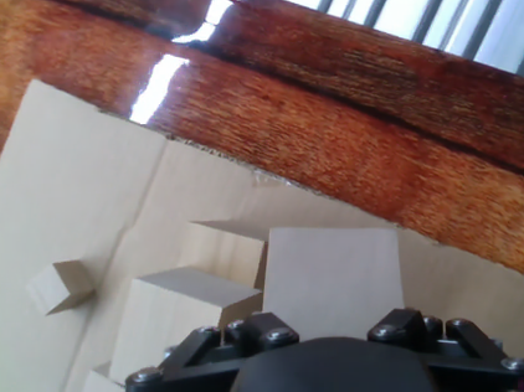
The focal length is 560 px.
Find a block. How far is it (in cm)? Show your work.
Location: (61, 285)
Opposite edges: (50, 266), (71, 308)
Span in pixels = √((71 - 50)² + (308 - 266)²) = 47 px
Physical span ≈ 4.0 cm
Distance from the camera = focal length × physical span / span in pixels = 560 × 4.0 / 47 = 47.7 cm
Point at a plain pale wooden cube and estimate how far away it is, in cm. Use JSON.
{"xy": [183, 299], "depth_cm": 31.5}
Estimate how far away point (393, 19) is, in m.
0.428
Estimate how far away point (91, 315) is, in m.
0.464
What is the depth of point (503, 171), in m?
0.398
